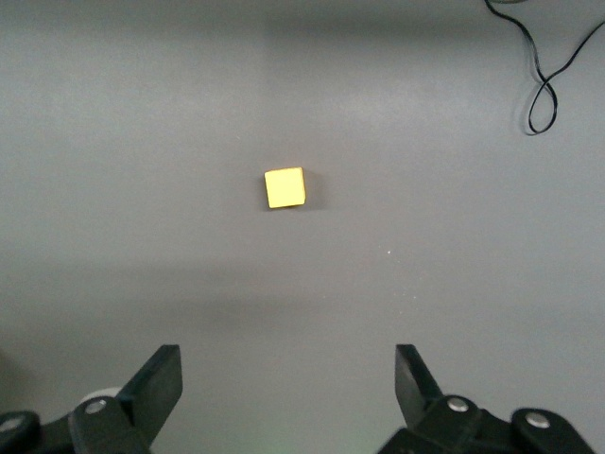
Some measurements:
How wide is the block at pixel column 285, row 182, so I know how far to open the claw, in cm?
5.3 cm
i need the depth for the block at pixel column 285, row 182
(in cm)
51.5 cm
